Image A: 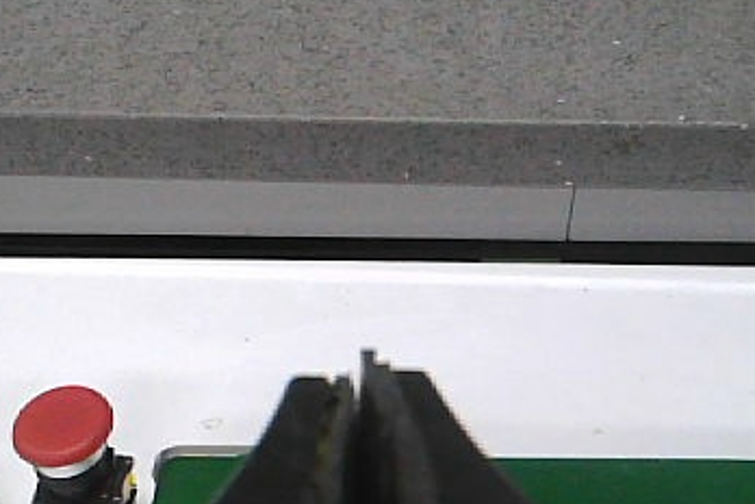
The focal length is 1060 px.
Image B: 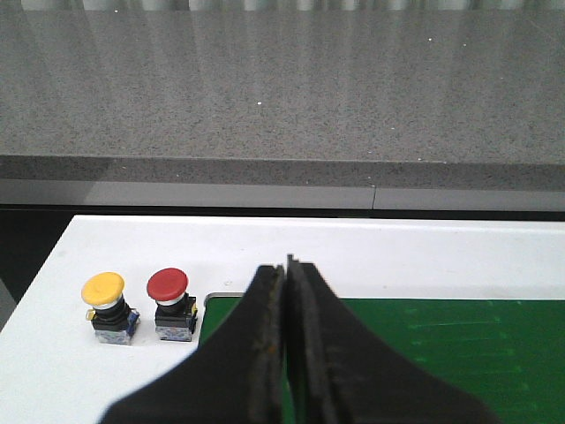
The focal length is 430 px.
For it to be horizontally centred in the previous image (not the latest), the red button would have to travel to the right.
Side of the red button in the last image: left.
